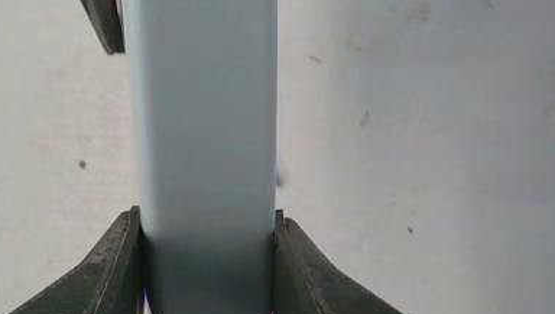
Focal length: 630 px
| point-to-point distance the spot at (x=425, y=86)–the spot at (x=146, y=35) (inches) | 7.8 |
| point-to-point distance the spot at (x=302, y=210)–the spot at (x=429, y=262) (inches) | 2.3 |
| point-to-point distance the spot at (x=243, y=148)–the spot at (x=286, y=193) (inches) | 6.5 |
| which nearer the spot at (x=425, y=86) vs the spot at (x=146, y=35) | spot at (x=146, y=35) |
